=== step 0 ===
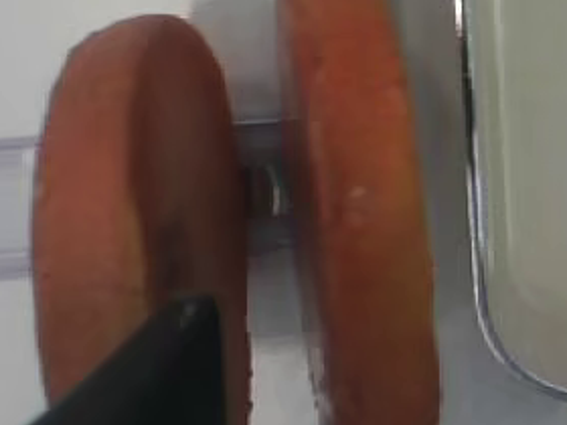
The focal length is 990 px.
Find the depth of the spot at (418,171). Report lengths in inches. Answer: 5.9 inches
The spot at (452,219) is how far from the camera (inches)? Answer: 9.8 inches
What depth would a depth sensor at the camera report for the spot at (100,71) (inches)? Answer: 6.5 inches
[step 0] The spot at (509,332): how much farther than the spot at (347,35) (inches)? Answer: 3.6 inches
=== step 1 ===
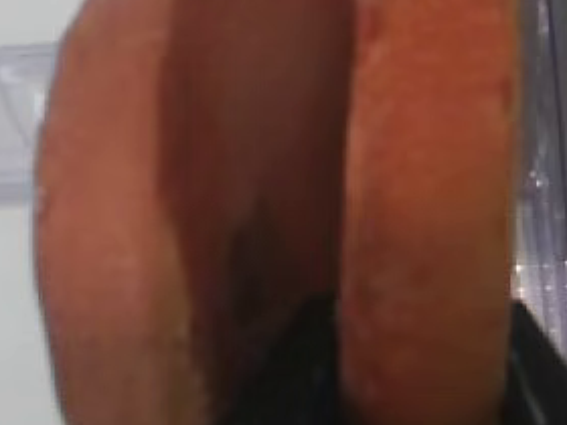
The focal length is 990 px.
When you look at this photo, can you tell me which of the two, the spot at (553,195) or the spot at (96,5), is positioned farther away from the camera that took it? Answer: The spot at (553,195)
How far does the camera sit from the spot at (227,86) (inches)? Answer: 4.6 inches
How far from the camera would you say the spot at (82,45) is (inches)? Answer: 4.4 inches
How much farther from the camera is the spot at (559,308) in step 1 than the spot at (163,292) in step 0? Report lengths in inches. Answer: 1.5 inches
